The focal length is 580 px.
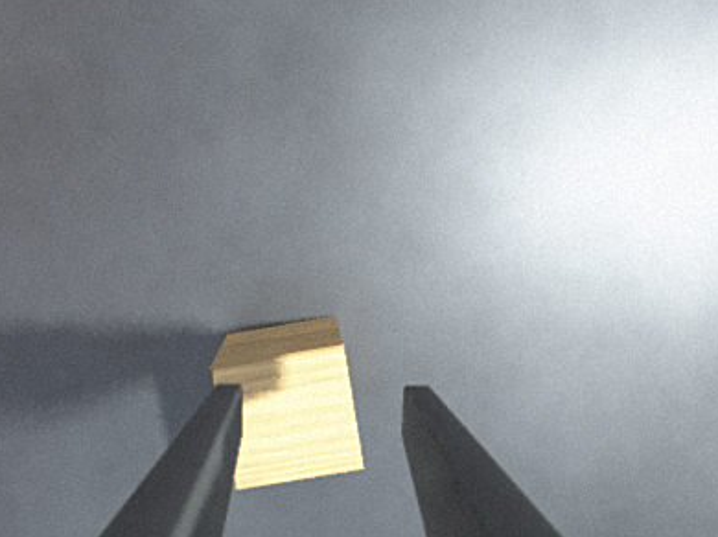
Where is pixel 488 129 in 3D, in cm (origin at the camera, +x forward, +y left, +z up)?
(22.8, -4.9, 5.3)

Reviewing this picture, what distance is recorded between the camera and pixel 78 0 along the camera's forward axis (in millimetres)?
207

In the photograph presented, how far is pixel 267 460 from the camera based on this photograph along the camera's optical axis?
0.632 feet

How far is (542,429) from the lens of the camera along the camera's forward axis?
0.248 m

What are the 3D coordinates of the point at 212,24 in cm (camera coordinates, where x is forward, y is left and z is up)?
(21.3, 5.4, 9.0)

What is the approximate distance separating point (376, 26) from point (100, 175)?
0.119 m

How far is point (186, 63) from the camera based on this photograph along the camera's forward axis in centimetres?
21.4

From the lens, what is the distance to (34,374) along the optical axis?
22.5 cm

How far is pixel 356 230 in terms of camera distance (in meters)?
0.229

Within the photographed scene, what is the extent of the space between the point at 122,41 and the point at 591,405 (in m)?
0.235

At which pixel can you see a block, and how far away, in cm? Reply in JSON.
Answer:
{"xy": [291, 401], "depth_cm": 19.0}

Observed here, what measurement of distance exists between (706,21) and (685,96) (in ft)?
0.092

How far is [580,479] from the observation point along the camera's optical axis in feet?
0.829

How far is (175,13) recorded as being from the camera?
21.1 centimetres
